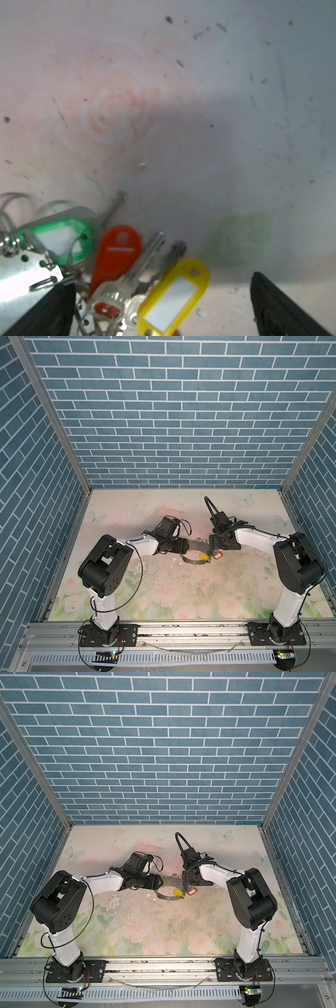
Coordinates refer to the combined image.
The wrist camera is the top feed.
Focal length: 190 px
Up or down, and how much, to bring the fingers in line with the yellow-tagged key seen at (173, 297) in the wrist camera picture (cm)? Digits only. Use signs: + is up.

-1.4

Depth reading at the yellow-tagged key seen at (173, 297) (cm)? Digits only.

10.3

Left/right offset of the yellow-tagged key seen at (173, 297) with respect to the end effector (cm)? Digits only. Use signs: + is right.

+0.8

